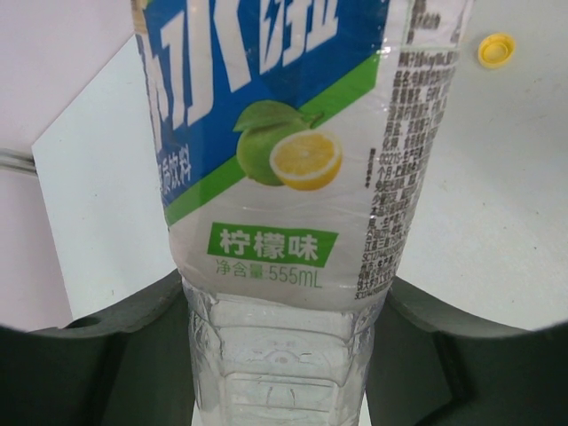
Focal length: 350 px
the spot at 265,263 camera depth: 7.9cm
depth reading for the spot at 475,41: 34.7cm
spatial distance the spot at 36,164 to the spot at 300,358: 78.1cm
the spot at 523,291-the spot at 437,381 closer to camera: the spot at 437,381
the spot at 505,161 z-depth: 32.2cm
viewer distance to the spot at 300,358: 9.4cm
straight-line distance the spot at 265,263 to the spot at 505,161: 32.6cm
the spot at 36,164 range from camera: 67.9cm
